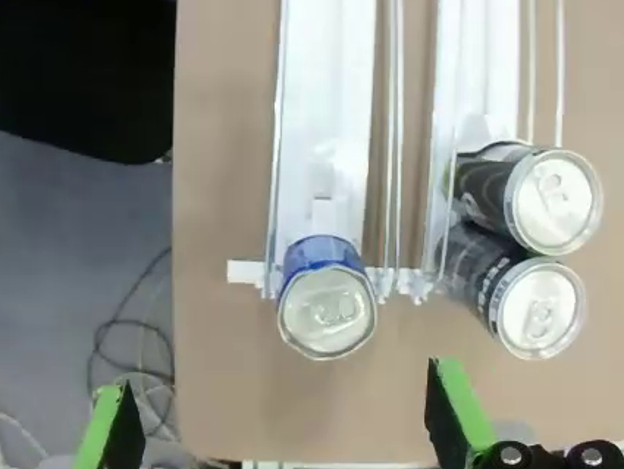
> what is distance of the blue can seen at 326,299 to the camera
It's roughly 11 inches from the lens.
> Work out how far the blue can seen at 326,299 is from pixel 514,53.
Roughly 10 inches.
> Give me the depth of pixel 514,53.
Maybe 15 inches.
> how far is it pixel 107,49 to pixel 97,56
1 inch or so.
> Is it more than 10 inches from the camera to pixel 251,452? Write 1 for yes and 0 for no.
1
> Is the camera closer to pixel 516,175 than to pixel 107,49? Write 1 for yes and 0 for no.
1
